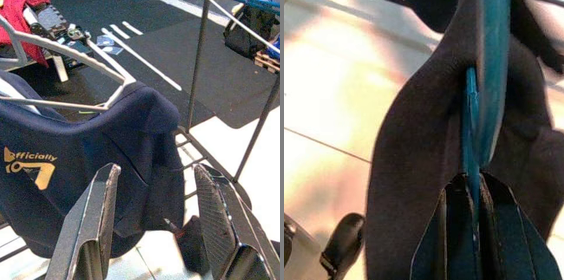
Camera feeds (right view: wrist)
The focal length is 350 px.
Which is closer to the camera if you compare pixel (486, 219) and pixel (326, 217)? pixel (486, 219)
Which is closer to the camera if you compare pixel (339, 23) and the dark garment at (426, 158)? the dark garment at (426, 158)
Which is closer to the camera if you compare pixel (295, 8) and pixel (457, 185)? pixel (457, 185)
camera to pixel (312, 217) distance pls 0.776 m
